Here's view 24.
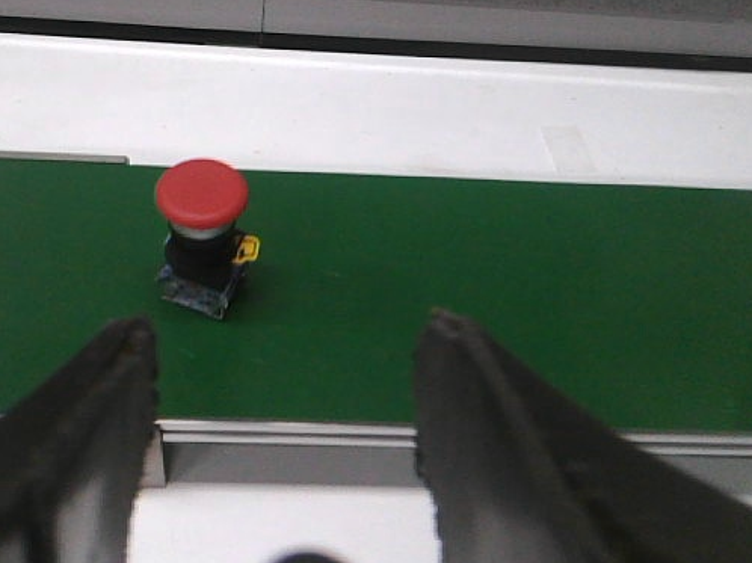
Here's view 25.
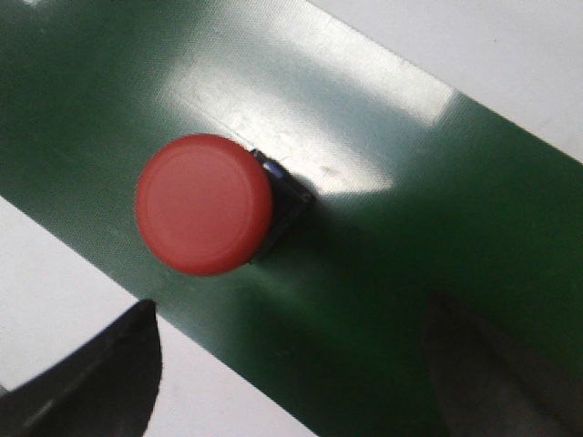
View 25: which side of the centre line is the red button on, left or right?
left

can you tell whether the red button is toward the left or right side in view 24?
left

